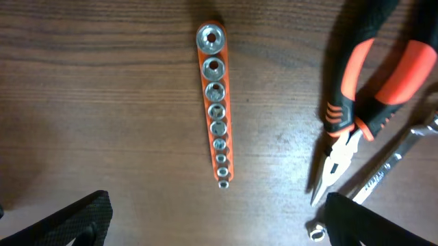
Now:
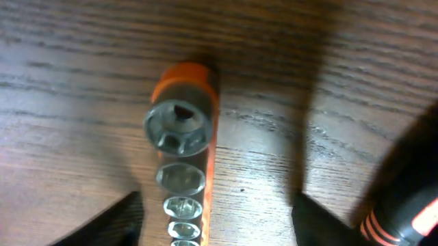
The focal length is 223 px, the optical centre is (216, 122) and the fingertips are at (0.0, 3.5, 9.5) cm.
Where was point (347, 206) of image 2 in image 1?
[314, 105]
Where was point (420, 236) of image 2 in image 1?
[350, 100]
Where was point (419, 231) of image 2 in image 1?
[348, 97]
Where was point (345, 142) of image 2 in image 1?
[298, 56]
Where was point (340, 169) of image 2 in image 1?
[301, 76]
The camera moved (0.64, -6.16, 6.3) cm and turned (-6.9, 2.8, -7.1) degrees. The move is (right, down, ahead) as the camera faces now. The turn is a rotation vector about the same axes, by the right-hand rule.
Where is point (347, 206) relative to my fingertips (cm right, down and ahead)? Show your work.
Match in image 1: (314, 105)
Lens distortion: small
With the camera's turn undone = (314, 105) rotated by (6.9, -2.8, 7.1) degrees = (305, 90)
Disparity in y = 90 − 206 = -116 px
Pixels from centre = 90 − 122 = -32 px
Depth = (focal length × move down − pixels from centre × move ahead) ÷ disparity = (223 × (-6.16) − (-32) × 6.3) ÷ (-116) = (-1373.68 − (-201.6)) ÷ (-116) = -1172.08 ÷ (-116) = 10.1 cm
Right of the camera = (x − centre x) × depth ÷ focal length = (347 − 216) × 10.1 ÷ 223 = 5.9 cm
Down from the camera = (y − centre y) × depth ÷ focal length = (206 − 122) × 10.1 ÷ 223 = 3.8 cm
From the fingertips = (right, down, depth) − fingertips = (5.9, 3.8, 10.1) − (0.0, 3.5, 9.5) = (5.9, 0.3, 0.6) cm
Between the fingers? no
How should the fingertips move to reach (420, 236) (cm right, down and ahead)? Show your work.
Match in image 1: (350, 100)
Lens distortion: small
With the camera's turn undone = (350, 100) rotated by (6.9, -2.8, 7.1) degrees = (341, 90)
Disparity in y = 90 − 236 = -146 px
Pixels from centre = 90 − 122 = -32 px
Depth = (focal length × move down − pixels from centre × move ahead) ÷ disparity = (223 × (-6.16) − (-32) × 6.3) ÷ (-146) = (-1373.68 − (-201.6)) ÷ (-146) = -1172.08 ÷ (-146) = 8.0 cm
Right of the camera = (x − centre x) × depth ÷ focal length = (420 − 216) × 8.0 ÷ 223 = 7.3 cm
Down from the camera = (y − centre y) × depth ÷ focal length = (236 − 122) × 8.0 ÷ 223 = 4.1 cm
From the fingertips = (right, down, depth) − fingertips = (7.3, 4.1, 8.0) − (0.0, 3.5, 9.5) = (7.3, 0.6, -1.5) cm
Between the fingers? no
